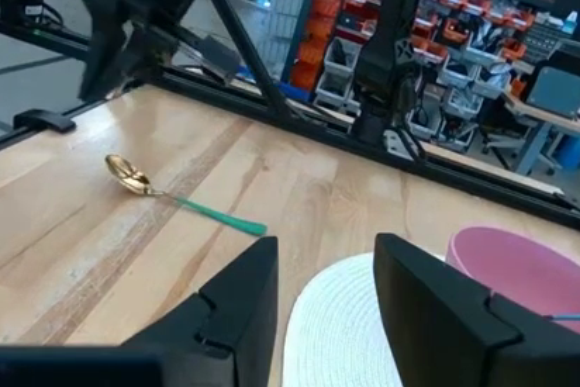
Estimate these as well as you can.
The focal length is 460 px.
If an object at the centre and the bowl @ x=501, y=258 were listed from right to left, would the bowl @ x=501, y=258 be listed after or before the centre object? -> before
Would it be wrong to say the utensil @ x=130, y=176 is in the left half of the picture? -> no
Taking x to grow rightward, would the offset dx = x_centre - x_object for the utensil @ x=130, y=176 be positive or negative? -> positive
